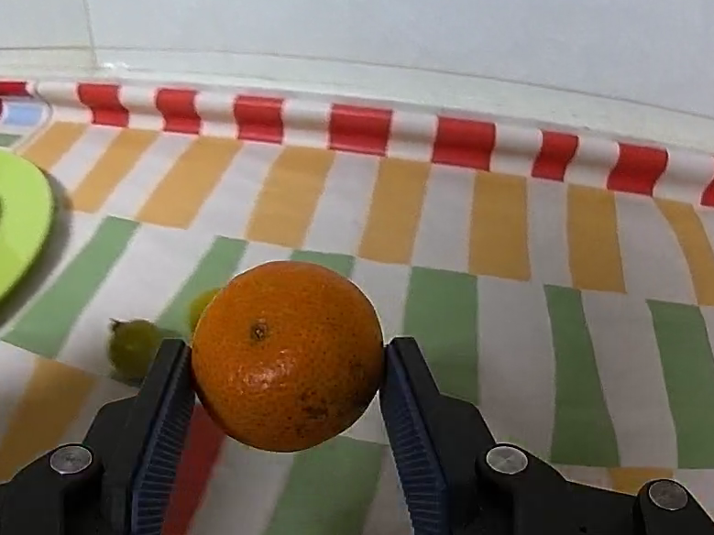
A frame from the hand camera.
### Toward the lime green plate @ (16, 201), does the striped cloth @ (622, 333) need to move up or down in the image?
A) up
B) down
A)

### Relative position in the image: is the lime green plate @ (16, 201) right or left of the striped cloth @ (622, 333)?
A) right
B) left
B)

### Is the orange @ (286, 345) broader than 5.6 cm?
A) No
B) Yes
A)

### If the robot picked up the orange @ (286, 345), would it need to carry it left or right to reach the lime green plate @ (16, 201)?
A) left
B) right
A)

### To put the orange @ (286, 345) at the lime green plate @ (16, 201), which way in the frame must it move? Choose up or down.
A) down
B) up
B)

